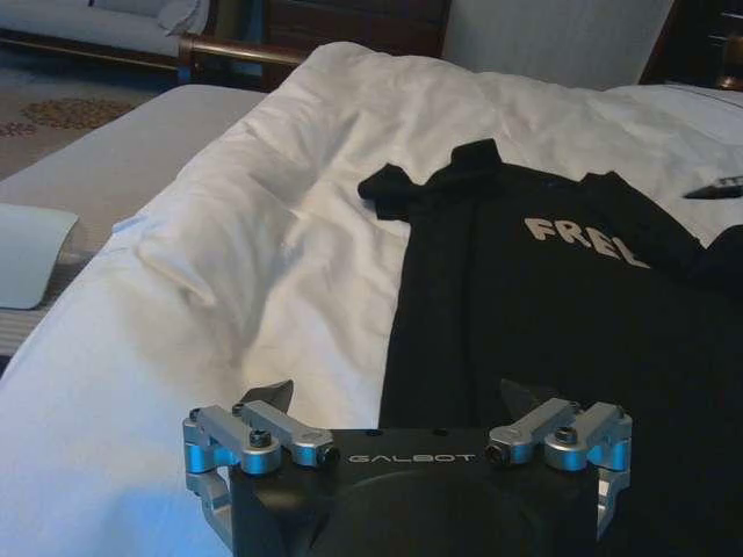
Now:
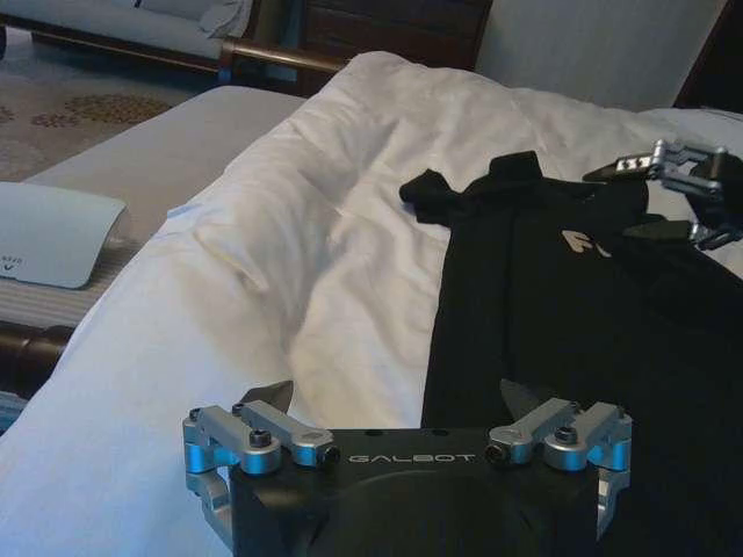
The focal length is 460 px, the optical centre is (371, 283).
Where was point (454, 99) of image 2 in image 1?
[417, 88]
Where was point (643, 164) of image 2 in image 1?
moved
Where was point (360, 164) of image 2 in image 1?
[319, 161]
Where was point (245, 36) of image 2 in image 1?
[205, 32]
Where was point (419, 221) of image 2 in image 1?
[379, 217]
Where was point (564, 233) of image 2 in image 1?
[527, 221]
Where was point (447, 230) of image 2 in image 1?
[407, 225]
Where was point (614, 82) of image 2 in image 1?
[581, 61]
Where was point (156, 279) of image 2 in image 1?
[92, 302]
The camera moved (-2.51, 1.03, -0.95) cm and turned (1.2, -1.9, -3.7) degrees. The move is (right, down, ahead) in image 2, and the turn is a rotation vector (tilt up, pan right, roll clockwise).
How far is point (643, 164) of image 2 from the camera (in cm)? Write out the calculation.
Match in image 1: it moved, so can't triangulate
Depth by eye ≈ 38.4 cm
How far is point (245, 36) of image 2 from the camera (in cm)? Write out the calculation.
Match in image 1: (205, 32)
Lens distortion: small
With the camera's turn undone = (205, 32) rotated by (-1.2, 1.9, 3.7) degrees = (240, 38)
Disparity in x = 240 - 245 = -5 px, too small to triangulate
Depth by eye ≈ 276.1 cm
